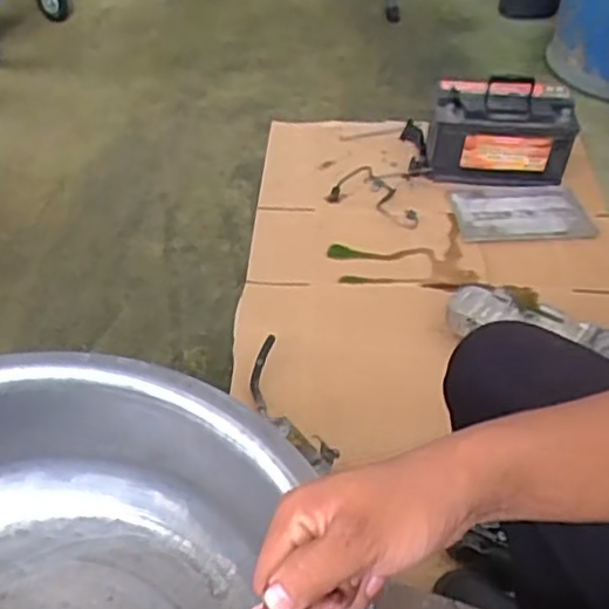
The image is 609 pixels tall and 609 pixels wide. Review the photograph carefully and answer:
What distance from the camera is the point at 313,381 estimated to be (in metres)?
1.21

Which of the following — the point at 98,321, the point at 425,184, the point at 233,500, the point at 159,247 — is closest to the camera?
the point at 233,500

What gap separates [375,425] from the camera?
44.72 inches

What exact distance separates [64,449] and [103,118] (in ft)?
4.84

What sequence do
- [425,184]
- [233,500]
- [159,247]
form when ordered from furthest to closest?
[425,184]
[159,247]
[233,500]

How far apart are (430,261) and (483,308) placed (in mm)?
266

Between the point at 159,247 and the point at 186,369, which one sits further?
the point at 159,247

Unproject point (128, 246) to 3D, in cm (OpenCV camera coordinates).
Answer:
(-39.1, -12.7, 158.6)

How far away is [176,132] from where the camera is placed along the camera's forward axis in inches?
75.72

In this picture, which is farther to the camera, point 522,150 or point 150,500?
point 522,150

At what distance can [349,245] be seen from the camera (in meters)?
1.57

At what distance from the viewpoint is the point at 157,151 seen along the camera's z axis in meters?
1.84

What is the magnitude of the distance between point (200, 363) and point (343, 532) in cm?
99.8

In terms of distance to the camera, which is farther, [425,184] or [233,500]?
[425,184]

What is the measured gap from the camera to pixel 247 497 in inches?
22.82

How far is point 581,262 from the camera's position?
5.001 feet

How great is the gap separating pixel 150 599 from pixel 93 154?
1.46 m

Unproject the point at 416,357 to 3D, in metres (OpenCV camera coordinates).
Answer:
(0.203, 0.099, 1.319)

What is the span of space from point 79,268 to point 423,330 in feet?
2.34

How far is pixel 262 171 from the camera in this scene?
179.5 cm

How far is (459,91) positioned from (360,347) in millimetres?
690

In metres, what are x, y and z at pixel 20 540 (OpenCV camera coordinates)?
(-0.264, 0.218, 0.634)

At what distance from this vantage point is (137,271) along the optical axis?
4.978ft
